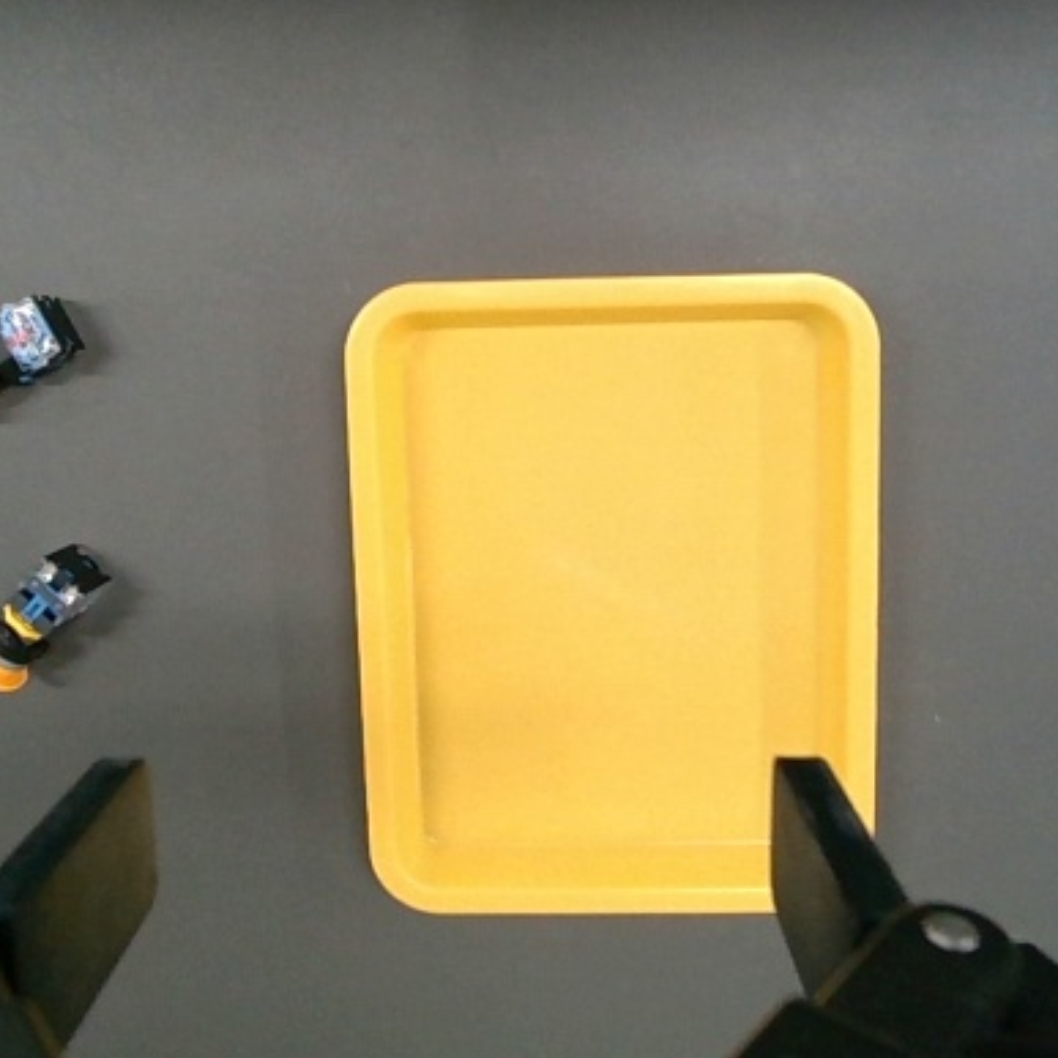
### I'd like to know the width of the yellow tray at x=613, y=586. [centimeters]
27.0 centimeters

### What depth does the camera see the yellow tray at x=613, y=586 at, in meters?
0.571 meters

